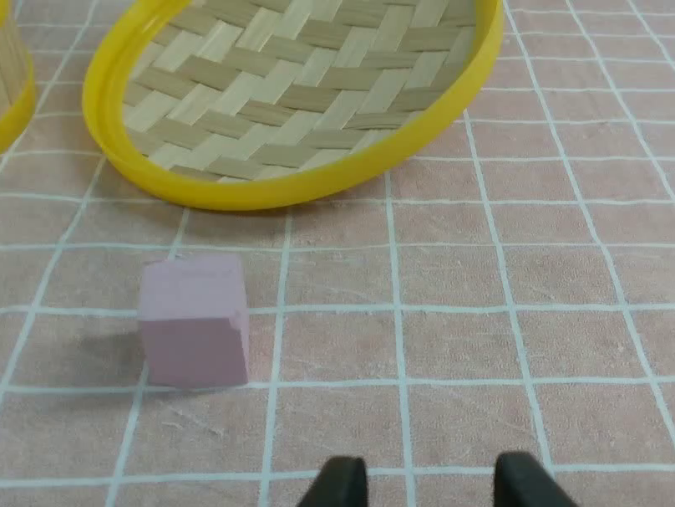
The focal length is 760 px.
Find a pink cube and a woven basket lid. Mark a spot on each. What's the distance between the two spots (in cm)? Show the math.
Pink cube: at (191, 308), depth ≈ 25.6 cm
Woven basket lid: at (276, 82), depth ≈ 41.0 cm
Offset across the image ≈ 12.3 cm
Depth offset = 41.0 − 25.6 = 15.4 cm
Straight-line distance = √(offset across the image² + depth offset²) = √(12.3² + 15.4²) = 19.7 cm
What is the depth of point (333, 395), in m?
0.274
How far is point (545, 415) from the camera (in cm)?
26.8
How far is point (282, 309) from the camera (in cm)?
30.7
